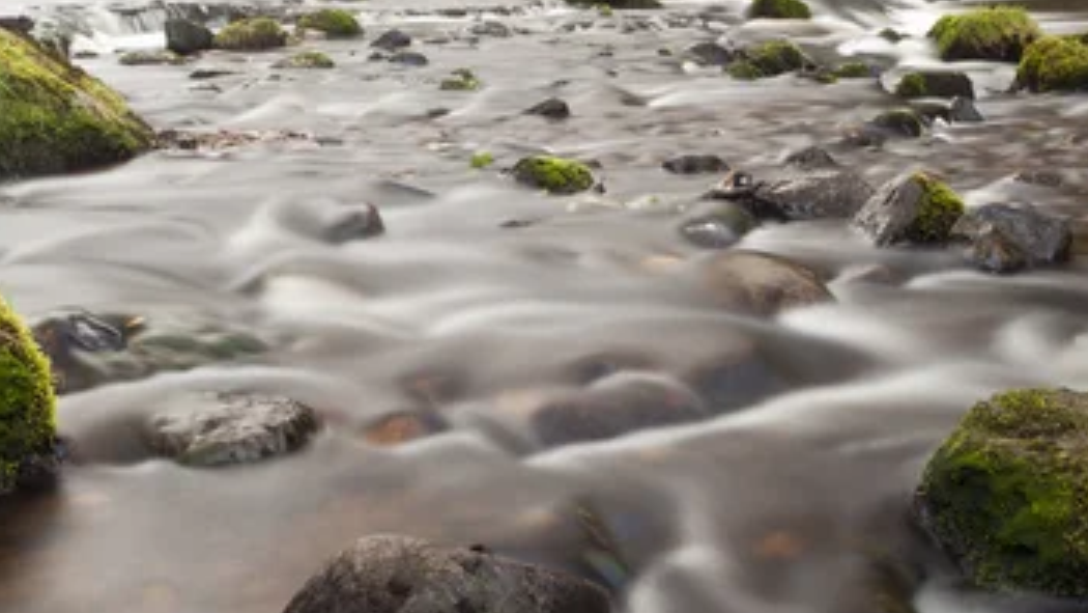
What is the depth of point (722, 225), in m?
6.066
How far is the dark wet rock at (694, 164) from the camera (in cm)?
707.8
